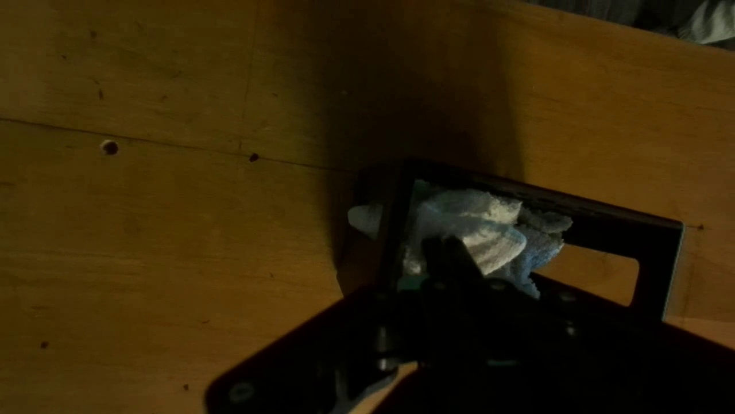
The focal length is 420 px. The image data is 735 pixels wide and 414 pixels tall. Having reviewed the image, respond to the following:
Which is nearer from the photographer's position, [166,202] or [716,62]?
[166,202]

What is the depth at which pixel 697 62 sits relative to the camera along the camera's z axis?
33.6 cm

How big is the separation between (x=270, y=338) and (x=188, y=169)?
0.129 metres

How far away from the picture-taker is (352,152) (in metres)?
0.298

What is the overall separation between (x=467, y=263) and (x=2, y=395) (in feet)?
1.035

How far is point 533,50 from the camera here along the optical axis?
0.314 metres

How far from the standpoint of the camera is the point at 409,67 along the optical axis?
0.984ft

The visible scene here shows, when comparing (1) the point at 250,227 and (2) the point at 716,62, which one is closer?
(1) the point at 250,227

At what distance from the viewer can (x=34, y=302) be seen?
271mm

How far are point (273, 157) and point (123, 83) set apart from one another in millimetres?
105

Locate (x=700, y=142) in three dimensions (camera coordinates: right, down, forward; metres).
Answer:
(0.270, -0.054, 0.343)

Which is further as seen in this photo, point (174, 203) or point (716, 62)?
point (716, 62)

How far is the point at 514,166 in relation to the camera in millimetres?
318

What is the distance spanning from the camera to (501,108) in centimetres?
31.3

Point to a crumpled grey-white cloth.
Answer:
[496, 241]

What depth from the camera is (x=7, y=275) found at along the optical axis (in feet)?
0.878

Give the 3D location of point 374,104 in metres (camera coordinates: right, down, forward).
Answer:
(0.003, -0.074, 0.298)

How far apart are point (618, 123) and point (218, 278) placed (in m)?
0.322
